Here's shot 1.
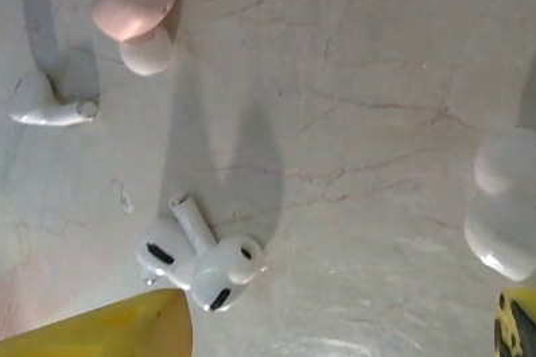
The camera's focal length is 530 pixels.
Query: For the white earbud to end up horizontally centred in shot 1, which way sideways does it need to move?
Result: Right
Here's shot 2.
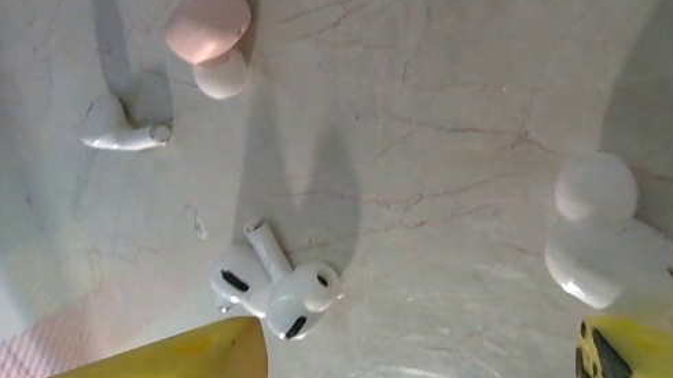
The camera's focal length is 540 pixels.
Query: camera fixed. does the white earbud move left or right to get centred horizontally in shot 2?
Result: Right
